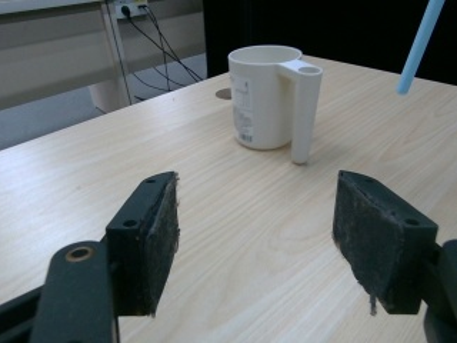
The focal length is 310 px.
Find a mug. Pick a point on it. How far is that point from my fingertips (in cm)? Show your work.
Where the fingertips would meet: at (259, 192), depth: about 11.4 cm
Mug: at (266, 96), depth: about 30.5 cm
Forward = object depth - fingertip depth = 30.5 - 11.4 = 19.1 cm
Right of the fingertips: about 2.3 cm
Down from the fingertips: about -8.1 cm
Total distance = sqrt(forward^2 + right^2 + down^2) = sqrt(19.1^2 + 2.3^2 + (-8.1)^2) = 20.9 cm
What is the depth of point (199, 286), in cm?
21.2
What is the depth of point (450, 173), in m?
0.30
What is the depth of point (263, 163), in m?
0.33
